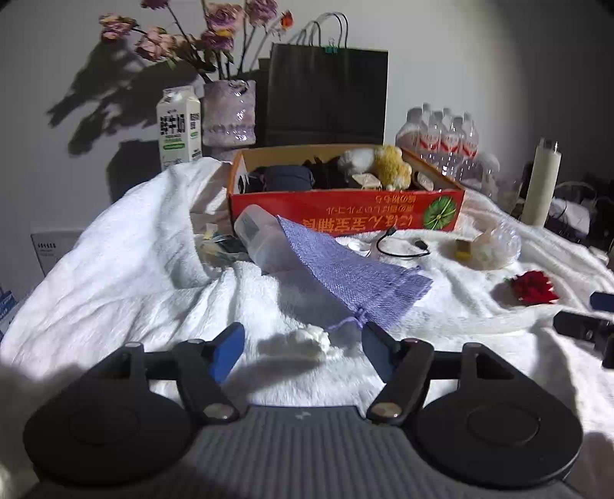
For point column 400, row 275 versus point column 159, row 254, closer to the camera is point column 400, row 275.
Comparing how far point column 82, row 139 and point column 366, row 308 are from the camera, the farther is point column 82, row 139.
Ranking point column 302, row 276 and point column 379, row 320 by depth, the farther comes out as point column 302, row 276.
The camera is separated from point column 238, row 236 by 303 mm.
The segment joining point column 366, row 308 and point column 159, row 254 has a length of 247 mm.
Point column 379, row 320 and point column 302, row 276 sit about 75 mm from each other.
